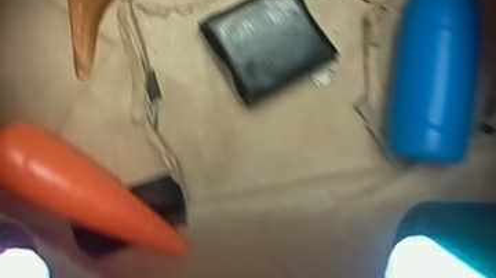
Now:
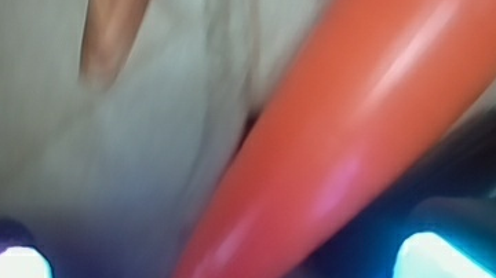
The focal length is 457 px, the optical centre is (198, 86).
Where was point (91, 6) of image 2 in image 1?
[76, 49]
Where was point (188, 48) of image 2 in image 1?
[117, 55]
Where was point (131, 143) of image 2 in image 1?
[106, 97]
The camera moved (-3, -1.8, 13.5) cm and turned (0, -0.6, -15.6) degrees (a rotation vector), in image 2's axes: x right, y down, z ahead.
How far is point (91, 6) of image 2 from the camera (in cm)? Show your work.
In image 1: (76, 49)
Lens distortion: small
Without the rotation = (76, 49) rotated by (0, 0.6, 15.6) degrees = (95, 18)
Parallax in y = 18 - 6 = 12 px
Pixels from centre = 18 - 86 = -68 px
Depth = (focal length * move down - pixels from centre * move ahead) / parallax = (457 * (-1.8) - (-68) * 13.5) / 12 = (-822.6 - (-918)) / 12 = 95.4 / 12 = 8.0 cm
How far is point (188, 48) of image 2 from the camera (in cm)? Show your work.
In image 1: (117, 55)
Lens distortion: small
Without the rotation = (117, 55) rotated by (0, 0.6, 15.6) degrees = (133, 35)
Parallax in x = 133 - 188 = -55 px
Pixels from centre = 133 - 198 = -65 px
Depth = (focal length * move right - pixels from centre * move ahead) / parallax = (457 * (-3) - (-65) * 13.5) / (-55) = (-1371 - (-877.5)) / (-55) = -493.5 / (-55) = 9.0 cm
